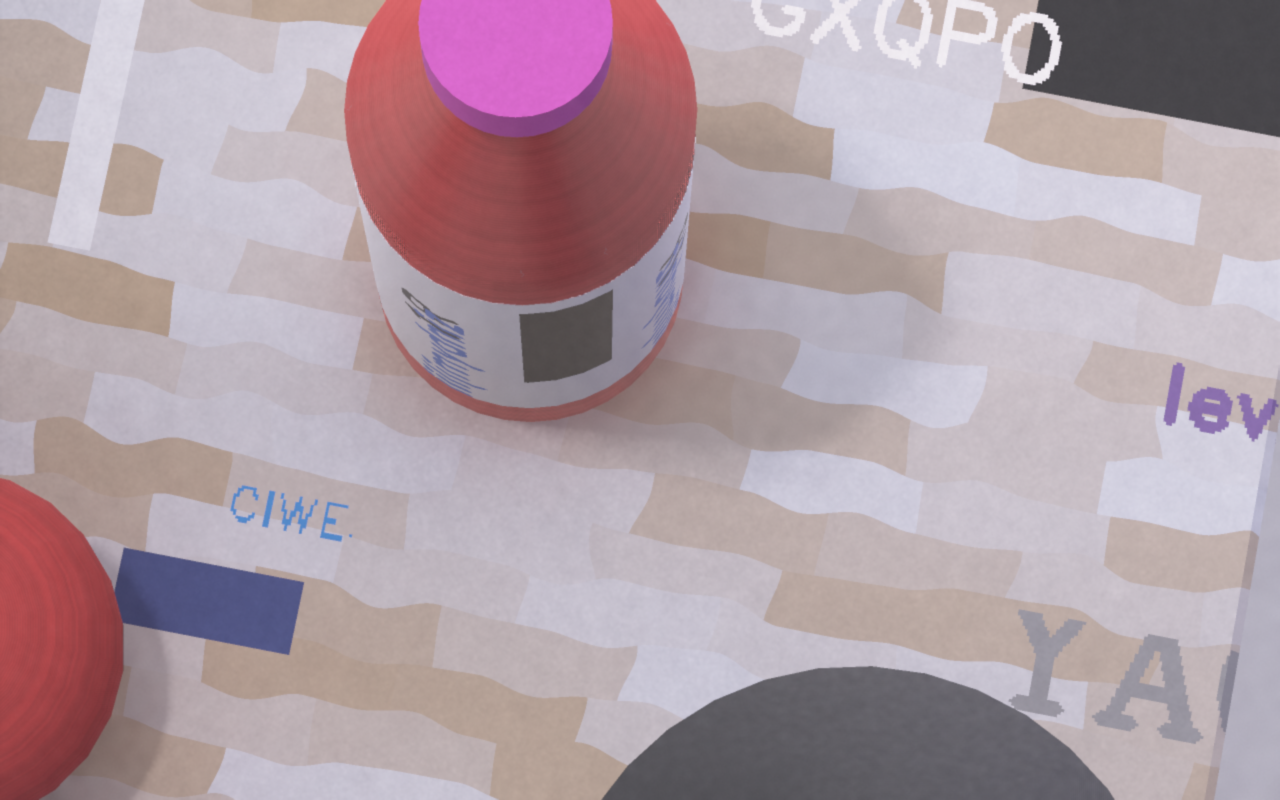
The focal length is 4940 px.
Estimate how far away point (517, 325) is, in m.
0.847
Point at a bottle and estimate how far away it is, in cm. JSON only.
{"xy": [524, 193], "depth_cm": 79.3}
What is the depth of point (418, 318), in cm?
87.6
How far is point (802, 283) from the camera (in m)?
0.943
